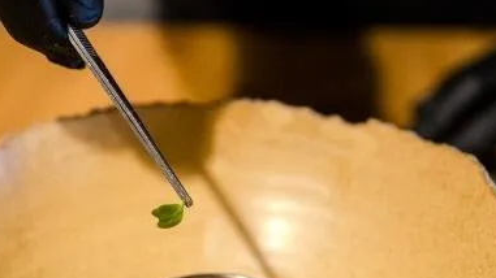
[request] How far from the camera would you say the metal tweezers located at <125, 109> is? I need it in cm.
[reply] 62.8 centimetres
